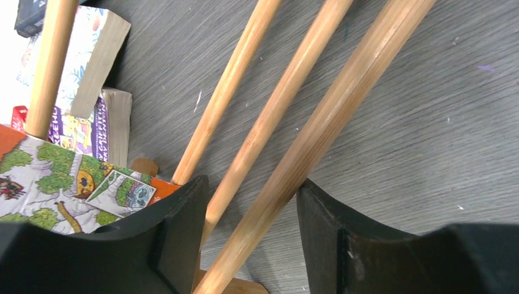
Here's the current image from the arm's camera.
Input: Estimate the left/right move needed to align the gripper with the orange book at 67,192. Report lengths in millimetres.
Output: I'd say 128 millimetres to the left.
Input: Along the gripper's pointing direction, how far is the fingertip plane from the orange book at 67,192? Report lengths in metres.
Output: About 0.013 metres along the axis.
